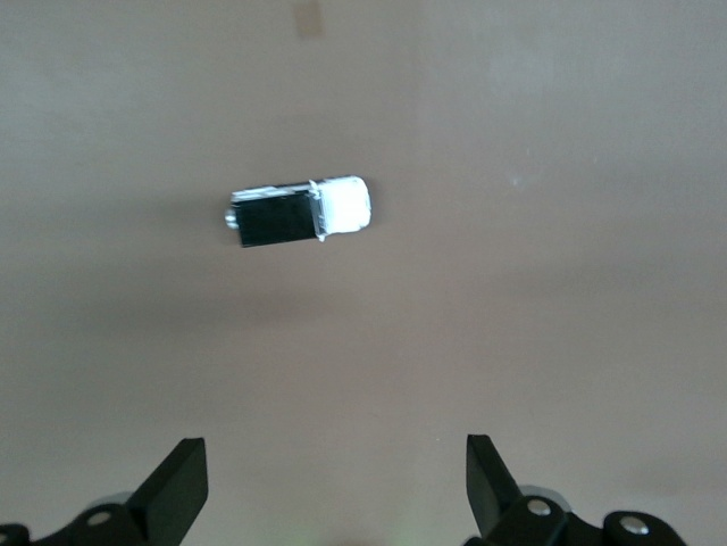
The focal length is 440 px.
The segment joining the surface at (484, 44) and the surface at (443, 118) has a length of 72 mm.
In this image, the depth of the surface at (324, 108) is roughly 409 mm.
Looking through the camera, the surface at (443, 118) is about 416 mm away.
